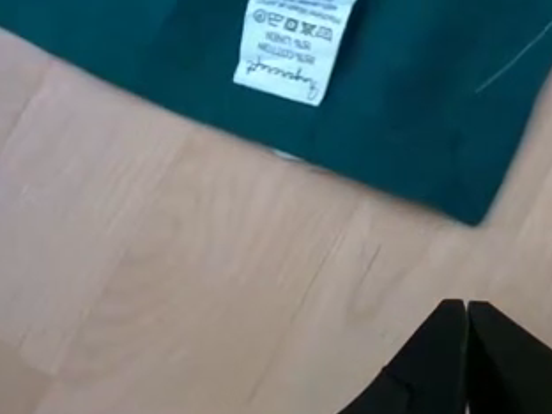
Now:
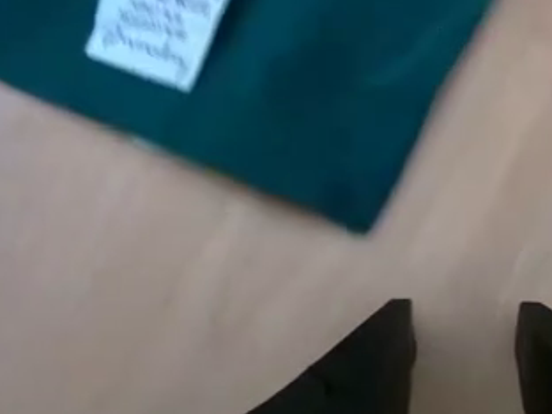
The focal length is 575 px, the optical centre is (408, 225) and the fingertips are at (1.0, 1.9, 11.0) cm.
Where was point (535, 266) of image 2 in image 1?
out of view
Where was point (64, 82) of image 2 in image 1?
[217, 106]
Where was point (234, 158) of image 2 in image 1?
[359, 163]
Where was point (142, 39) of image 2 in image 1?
[278, 66]
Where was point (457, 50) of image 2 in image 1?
out of view
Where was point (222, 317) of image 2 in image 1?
[355, 307]
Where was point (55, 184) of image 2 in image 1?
[218, 193]
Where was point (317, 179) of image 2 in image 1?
[429, 179]
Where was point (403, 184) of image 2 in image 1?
[511, 178]
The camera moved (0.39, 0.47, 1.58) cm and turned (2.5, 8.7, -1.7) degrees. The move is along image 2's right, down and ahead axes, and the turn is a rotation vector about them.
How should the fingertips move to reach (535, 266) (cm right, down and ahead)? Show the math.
In image 1: out of view, so can't triangulate
Depth ≈ 11.2 cm
Right of the camera = (x - centre x) · depth / focal length = (535 - 408) · 11.2 / 575 = 2.5 cm
Down from the camera = (y - centre y) · depth / focal length = (266 - 225) · 11.2 / 575 = 0.8 cm
Offset = (right, down, depth) - fingertips = (2.5, 0.8, 11.2) - (1.0, 1.9, 11.0) = (1.5, -1.1, 0.2) cm
Would the fingertips close on that exact spot? maybe
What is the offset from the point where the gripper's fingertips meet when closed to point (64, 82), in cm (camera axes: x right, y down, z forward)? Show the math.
In image 1: (217, 106)
Lens distortion: small
Corrected for the turn = (217, 106) rotated by (-2.5, -8.7, 1.7) degrees = (120, 118)
Shift in x = 120 - 64 = 56 px
Pixels from centre = 120 - 408 = -288 px
Depth = (focal length · move right - pixels from centre · move ahead) / shift = (575 · 0.39 - (-288) · 1.58) / 56 = (224.25 - (-455.04)) / 56 = 679.29 / 56 = 12.1 cm
Right of the camera = (x - centre x) · depth / focal length = (64 - 408) · 12.1 / 575 = -7.2 cm
Down from the camera = (y - centre y) · depth / focal length = (82 - 225) · 12.1 / 575 = -3.0 cm
Offset = (right, down, depth) - fingertips = (-7.2, -3.0, 12.1) - (1.0, 1.9, 11.0) = (-8.2, -4.9, 1.1) cm
Would the fingertips close on that exact spot? no
